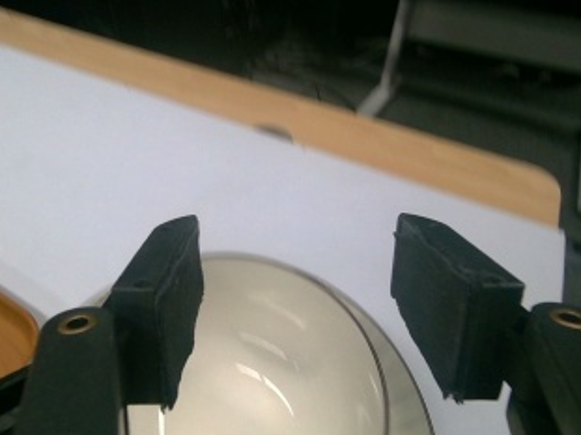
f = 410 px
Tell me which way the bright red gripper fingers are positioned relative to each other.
The gripper fingers are black or dark grey rather than bright red, and they are on opposite sides, facing each other.

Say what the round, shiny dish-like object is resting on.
The round, shiny object is resting on a white sheet or surface on the table.

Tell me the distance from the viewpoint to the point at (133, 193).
11.7 in

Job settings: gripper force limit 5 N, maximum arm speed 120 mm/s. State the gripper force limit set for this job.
The gripper force limit for this job is 5 N.

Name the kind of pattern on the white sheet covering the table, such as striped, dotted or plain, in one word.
Plain

